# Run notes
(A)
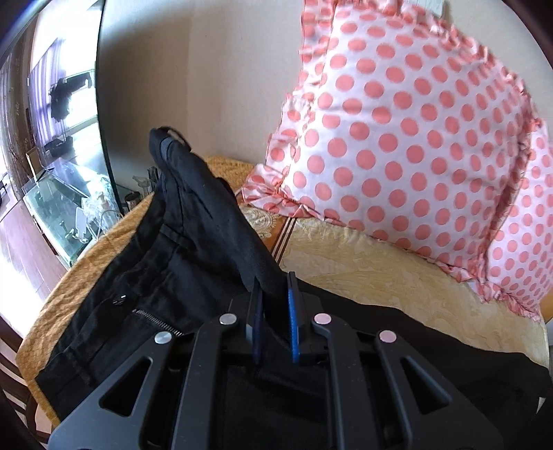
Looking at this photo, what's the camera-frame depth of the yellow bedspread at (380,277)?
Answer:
approximately 26.7 centimeters
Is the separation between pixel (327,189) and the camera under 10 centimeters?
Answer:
no
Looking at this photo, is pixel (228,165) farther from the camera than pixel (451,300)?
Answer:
yes
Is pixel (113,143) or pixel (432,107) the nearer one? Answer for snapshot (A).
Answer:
pixel (432,107)
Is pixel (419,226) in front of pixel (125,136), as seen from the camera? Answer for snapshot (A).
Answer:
yes
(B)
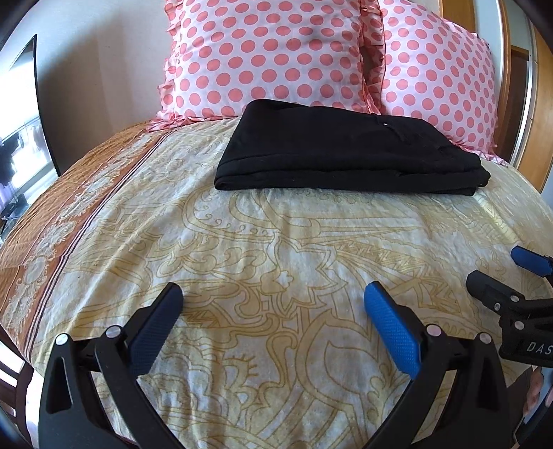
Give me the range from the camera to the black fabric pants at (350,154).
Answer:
approximately 17.5 centimeters
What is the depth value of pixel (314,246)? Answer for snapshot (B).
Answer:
approximately 13.7 centimeters
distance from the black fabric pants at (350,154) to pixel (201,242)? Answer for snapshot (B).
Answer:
approximately 14.0 centimeters
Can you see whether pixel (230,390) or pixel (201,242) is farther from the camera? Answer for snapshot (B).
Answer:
pixel (201,242)
